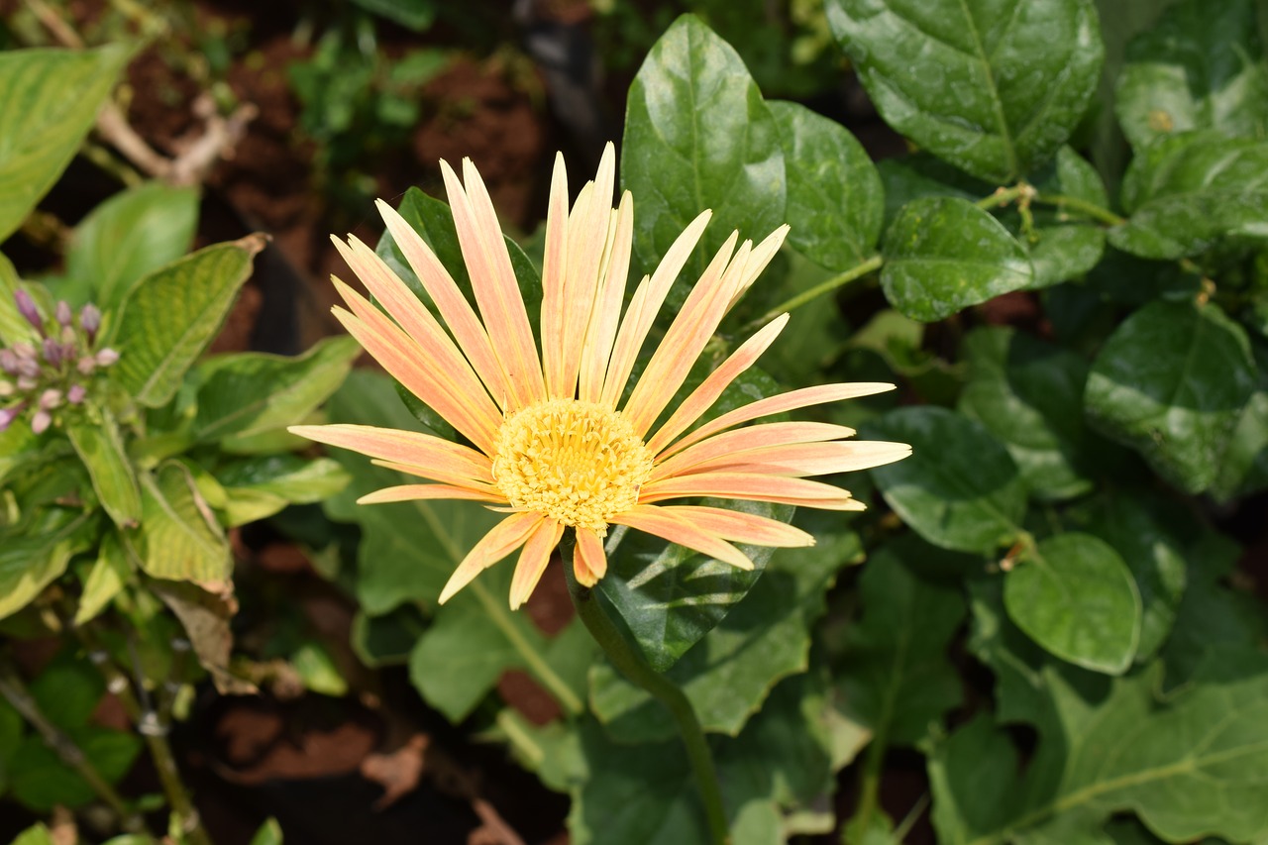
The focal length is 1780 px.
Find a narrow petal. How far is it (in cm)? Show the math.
Pixel: (493, 283)
Opposite edges: (463, 158), (531, 402)
Size in the image = √((531 - 463)² + (402 - 158)²) = 253 px
Actual size ≈ 3.7 cm
Distance from the camera = focal length · actual size / size in the image = 1780 · 3.7 / 253 = 26.0 cm
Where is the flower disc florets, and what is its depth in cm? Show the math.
Pixel: (571, 462)
Opposite edges: (497, 447), (647, 477)
Size in the image = √((647 - 497)² + (477 - 447)²) = 153 px
Actual size ≈ 2.4 cm
Distance from the camera = focal length · actual size / size in the image = 1780 · 2.4 / 153 = 27.9 cm
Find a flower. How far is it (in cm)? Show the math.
Pixel: (580, 388)
Opposite edges: (336, 281), (859, 505)
Size in the image = √((859 - 336)² + (505 - 281)²) = 569 px
Actual size ≈ 8.4 cm
Distance from the camera = focal length · actual size / size in the image = 1780 · 8.4 / 569 = 26.3 cm
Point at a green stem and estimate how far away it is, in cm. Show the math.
Pixel: (656, 687)
Opposite edges: (560, 543), (729, 840)
Size in the image = √((729 - 560)² + (840 - 543)²) = 342 px
Actual size ≈ 5.3 cm
Distance from the camera = focal length · actual size / size in the image = 1780 · 5.3 / 342 = 27.6 cm
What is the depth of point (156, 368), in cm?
31.9
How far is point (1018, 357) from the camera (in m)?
0.361
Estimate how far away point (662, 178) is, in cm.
28.6
